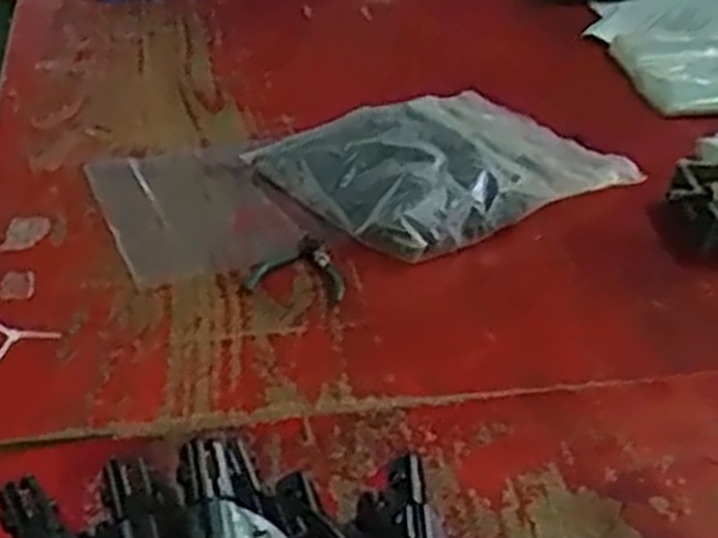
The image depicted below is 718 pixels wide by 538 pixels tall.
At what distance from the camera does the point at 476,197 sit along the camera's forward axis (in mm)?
1066

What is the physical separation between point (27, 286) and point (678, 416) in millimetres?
613

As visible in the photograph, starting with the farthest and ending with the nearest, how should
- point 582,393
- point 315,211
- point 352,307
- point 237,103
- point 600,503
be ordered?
point 237,103, point 315,211, point 352,307, point 582,393, point 600,503

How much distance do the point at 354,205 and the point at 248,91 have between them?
1.129 ft

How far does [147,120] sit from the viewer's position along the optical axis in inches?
51.61

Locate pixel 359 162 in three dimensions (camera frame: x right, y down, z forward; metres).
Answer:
(0.000, -0.118, 1.117)

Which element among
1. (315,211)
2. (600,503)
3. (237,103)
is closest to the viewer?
(600,503)

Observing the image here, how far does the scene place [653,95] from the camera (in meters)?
1.361

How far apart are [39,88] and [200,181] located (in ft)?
1.062

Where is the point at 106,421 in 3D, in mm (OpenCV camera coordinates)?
(-211, 127, 836)

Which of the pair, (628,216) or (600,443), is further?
(628,216)

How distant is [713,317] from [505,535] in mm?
354

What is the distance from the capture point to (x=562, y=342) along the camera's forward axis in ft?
3.032

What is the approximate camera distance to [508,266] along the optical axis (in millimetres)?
1037

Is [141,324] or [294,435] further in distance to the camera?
[141,324]

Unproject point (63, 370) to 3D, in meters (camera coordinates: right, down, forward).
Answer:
(-0.261, 0.089, 0.884)

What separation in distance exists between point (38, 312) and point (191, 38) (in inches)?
27.01

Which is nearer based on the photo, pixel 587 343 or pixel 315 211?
pixel 587 343

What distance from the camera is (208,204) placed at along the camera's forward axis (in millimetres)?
1115

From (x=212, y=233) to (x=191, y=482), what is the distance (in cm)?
51.4

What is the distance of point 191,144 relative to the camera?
1232 millimetres

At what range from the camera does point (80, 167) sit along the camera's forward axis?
1169 millimetres

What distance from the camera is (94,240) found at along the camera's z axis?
1.058 metres
